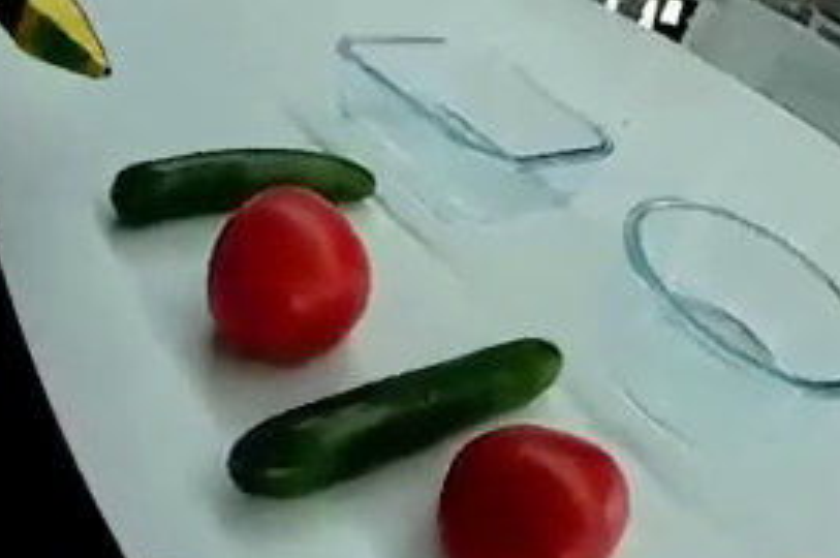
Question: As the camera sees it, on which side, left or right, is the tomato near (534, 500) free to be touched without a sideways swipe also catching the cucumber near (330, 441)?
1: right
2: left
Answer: 1: right

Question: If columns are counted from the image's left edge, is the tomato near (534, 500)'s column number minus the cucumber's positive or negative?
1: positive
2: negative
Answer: 1: positive

